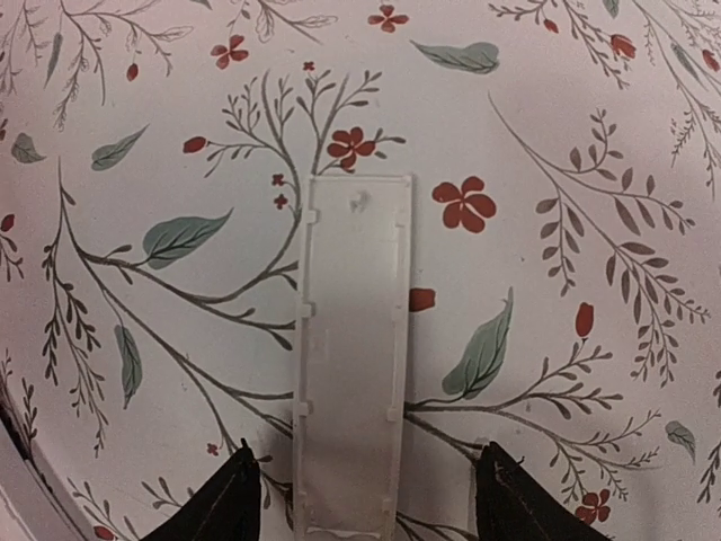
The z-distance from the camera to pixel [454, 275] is 10.0 cm.
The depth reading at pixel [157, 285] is 10.6 cm.
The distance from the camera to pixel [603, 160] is 10.0 cm.
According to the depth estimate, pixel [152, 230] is 10.8 cm from the camera.
